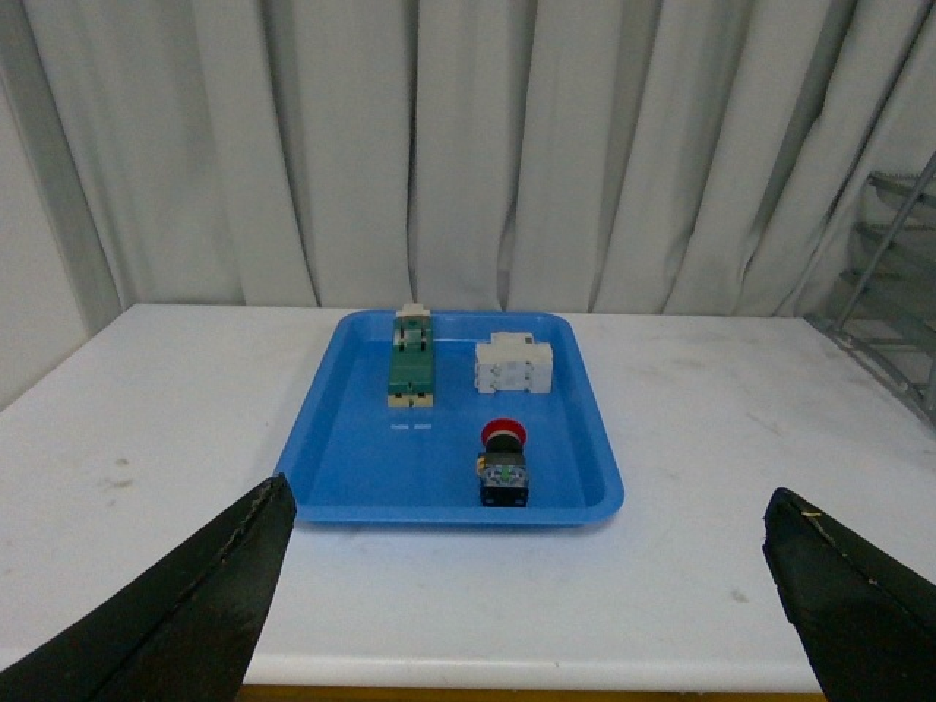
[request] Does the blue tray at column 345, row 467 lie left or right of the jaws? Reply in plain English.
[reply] For the blue tray at column 345, row 467, it's left.
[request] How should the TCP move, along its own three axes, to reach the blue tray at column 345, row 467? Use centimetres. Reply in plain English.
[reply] Go 11.2 centimetres to the left, 25.8 centimetres down and 30.7 centimetres forward.
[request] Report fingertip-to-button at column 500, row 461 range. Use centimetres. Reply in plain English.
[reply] I'd put it at 35.7 centimetres.
